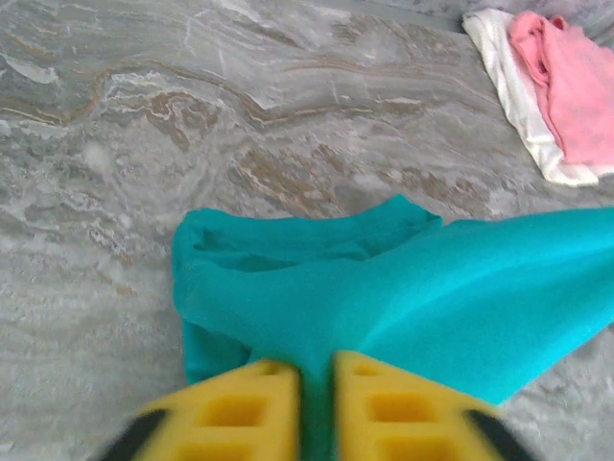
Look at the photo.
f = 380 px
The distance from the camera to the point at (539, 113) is 484 mm.
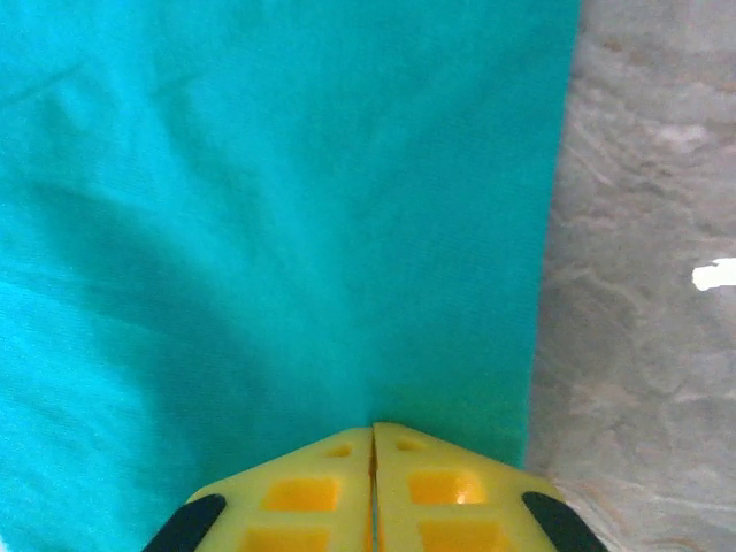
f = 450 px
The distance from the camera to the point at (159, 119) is 74 mm.
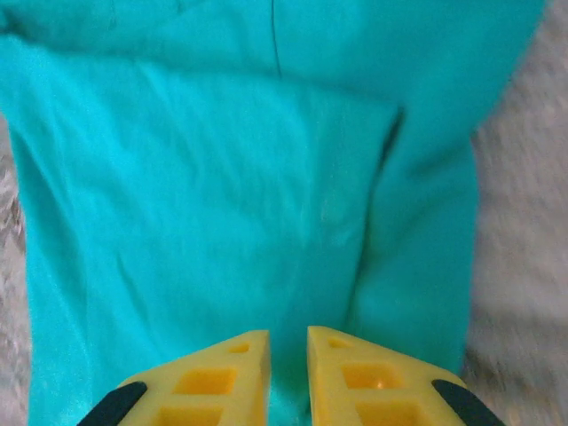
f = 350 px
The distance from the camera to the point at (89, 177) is 150 mm.
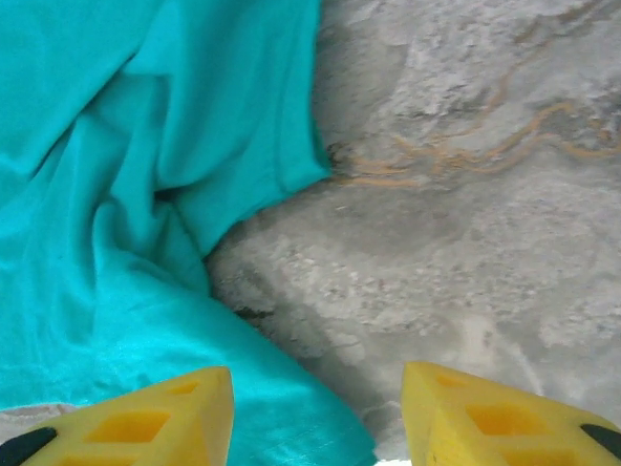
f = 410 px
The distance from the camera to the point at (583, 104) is 128 mm.
